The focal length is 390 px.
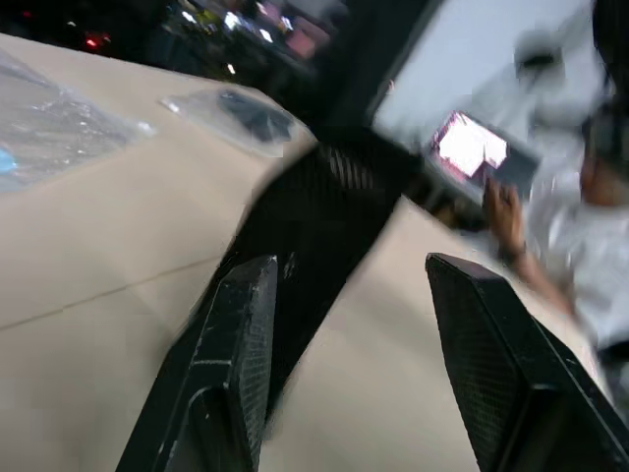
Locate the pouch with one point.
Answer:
(314, 216)

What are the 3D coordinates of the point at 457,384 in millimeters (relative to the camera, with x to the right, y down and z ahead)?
(29, 31, 81)

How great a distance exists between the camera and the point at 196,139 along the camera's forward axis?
485 mm

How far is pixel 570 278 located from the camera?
914 mm

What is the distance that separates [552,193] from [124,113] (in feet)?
3.431

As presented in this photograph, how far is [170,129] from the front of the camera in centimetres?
46.7

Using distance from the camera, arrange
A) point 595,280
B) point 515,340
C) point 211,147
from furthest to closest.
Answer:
point 595,280
point 211,147
point 515,340

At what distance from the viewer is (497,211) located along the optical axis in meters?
0.947

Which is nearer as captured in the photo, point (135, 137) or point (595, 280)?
point (135, 137)

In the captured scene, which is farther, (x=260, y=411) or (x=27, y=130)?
(x=27, y=130)

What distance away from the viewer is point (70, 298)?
215mm

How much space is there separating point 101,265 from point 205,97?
440 millimetres

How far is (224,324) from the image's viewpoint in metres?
0.065

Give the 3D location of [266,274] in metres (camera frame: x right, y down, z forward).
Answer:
(-0.011, 0.008, 0.084)

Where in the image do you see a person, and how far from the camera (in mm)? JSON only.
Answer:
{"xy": [581, 226], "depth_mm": 949}

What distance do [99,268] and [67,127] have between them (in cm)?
18.9

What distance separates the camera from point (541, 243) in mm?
986

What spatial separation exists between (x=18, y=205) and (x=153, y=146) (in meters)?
0.178

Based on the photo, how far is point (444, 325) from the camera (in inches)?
3.56
